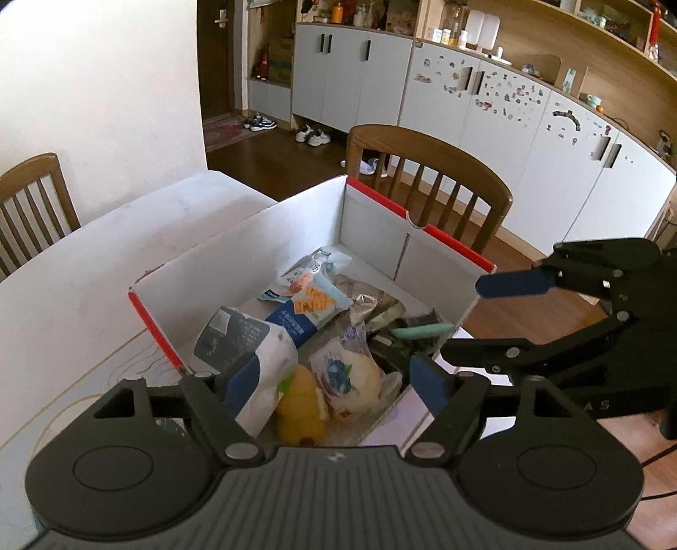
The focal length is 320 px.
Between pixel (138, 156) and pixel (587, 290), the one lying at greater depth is pixel (138, 156).
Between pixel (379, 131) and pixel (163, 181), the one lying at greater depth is pixel (163, 181).
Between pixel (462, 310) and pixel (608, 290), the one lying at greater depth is pixel (462, 310).
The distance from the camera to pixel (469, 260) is 12.0 in.
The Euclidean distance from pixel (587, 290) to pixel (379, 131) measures 27.5 in.
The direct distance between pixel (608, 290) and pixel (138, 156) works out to 51.7 in.
